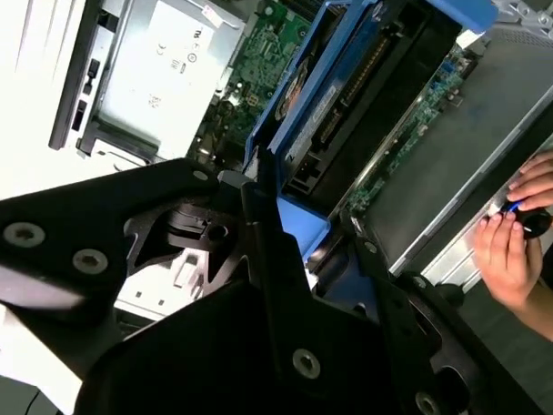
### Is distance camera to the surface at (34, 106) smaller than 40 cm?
yes

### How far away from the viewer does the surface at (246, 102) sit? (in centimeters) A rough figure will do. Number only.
43

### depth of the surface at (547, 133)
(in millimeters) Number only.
297

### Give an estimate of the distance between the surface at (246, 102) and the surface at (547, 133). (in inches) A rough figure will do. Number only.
12

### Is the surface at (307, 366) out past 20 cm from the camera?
no

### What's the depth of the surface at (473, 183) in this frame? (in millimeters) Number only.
322

